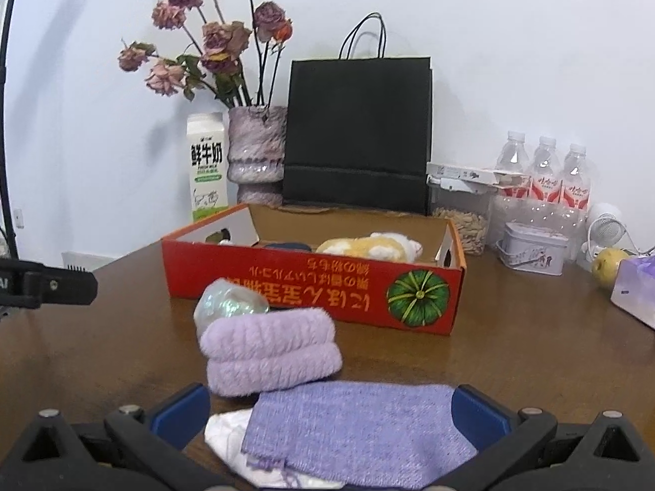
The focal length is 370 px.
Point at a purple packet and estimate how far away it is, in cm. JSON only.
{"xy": [651, 293], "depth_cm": 36.2}
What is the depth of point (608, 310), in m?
0.410
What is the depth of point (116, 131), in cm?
84.3
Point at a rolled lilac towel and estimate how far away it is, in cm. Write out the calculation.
Pixel: (271, 356)
Endpoints: (207, 361), (335, 340)
Size in pixels = √((335 - 207)² + (361 - 340)²) = 130 px
Actual size ≈ 9.8 cm
Distance = focal length × actual size / size in pixels = 370 × 9.8 / 130 = 27.9 cm
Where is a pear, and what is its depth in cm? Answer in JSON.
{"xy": [609, 261], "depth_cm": 45.3}
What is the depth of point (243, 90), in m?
0.576
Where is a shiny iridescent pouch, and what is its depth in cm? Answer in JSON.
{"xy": [229, 303], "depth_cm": 28.8}
